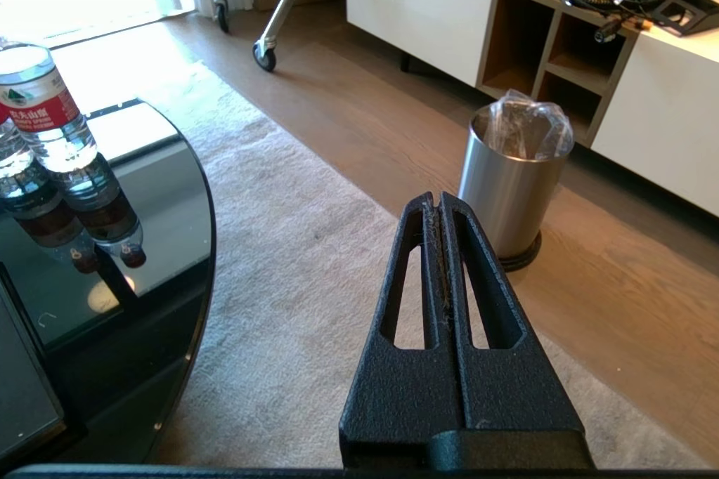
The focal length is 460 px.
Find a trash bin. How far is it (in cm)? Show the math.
Location: (519, 128)
Opposite edges: (464, 165), (552, 194)
Span in the image = √((552 − 464)² + (194 − 165)²) = 93 px
True span ≈ 18.1 cm
Distance = focal length × true span ÷ span in the image = 460 × 18.1 ÷ 93 = 89.5 cm
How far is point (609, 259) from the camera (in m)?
1.071
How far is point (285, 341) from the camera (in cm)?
88.9
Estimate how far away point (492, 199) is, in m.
0.911
